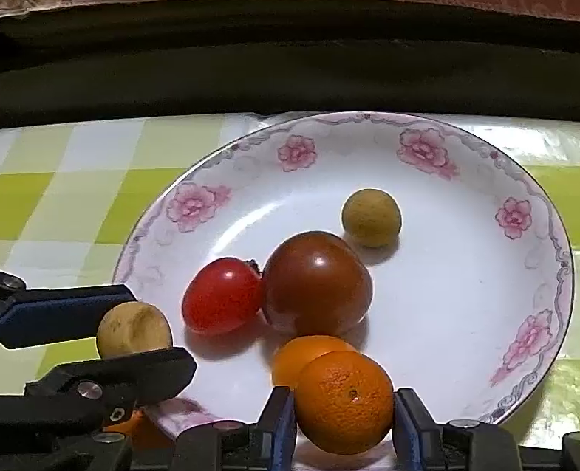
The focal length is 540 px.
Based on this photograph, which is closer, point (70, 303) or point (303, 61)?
point (70, 303)

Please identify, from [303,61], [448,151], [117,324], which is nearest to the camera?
[117,324]

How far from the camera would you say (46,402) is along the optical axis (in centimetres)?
12.2

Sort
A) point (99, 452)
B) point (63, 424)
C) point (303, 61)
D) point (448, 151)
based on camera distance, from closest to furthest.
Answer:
point (99, 452)
point (63, 424)
point (448, 151)
point (303, 61)

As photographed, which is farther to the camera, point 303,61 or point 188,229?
point 303,61

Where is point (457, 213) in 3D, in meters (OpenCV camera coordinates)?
(0.076, -0.010, 0.242)

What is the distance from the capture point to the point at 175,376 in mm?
170

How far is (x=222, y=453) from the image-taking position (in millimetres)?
90

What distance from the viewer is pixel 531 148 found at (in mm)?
271

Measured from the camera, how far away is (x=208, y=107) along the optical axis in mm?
342

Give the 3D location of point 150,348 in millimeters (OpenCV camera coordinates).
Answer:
(-47, 37, 176)

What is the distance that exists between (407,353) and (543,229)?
7.4 cm

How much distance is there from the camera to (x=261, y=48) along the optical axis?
308mm

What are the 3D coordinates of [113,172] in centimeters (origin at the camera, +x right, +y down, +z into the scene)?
(-10.9, -3.9, 32.4)

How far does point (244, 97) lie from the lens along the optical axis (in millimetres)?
331

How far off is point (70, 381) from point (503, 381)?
5.32 inches

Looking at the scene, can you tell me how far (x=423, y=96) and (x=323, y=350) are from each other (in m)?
0.189

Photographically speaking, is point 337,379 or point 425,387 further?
point 425,387

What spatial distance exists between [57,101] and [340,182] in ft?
0.747

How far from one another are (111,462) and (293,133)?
21.6 centimetres

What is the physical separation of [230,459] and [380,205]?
15.5cm

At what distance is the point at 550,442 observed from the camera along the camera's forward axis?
0.173 m

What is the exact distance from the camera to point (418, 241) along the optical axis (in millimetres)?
240
